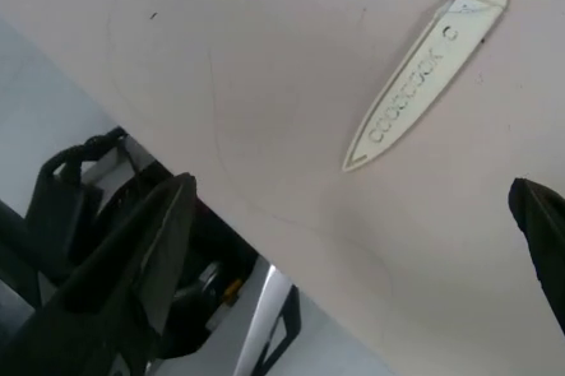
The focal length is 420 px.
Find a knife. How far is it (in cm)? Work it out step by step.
Location: (444, 46)
Endpoints: (408, 54), (447, 82)
Size in the image = sqrt((447 - 408)^2 + (82 - 54)^2) = 48 px
Physical size: about 2.6 cm
Distance from the camera = focal length * physical size / size in the image = 420 * 2.6 / 48 = 22.8 cm
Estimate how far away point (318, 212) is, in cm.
23.4
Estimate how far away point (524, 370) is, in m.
0.23
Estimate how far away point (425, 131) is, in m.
0.23
